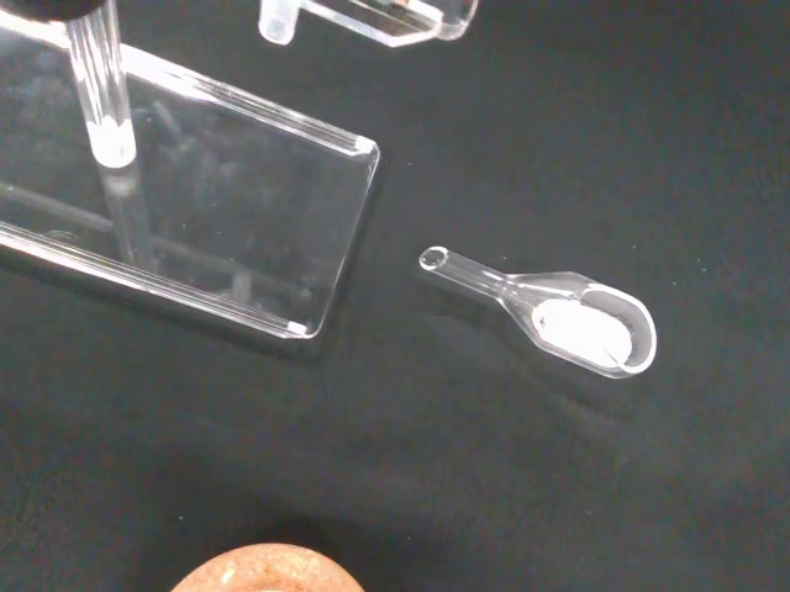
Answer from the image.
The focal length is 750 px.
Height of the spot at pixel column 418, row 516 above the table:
0.0 inches
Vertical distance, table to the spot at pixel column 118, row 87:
2.0 inches
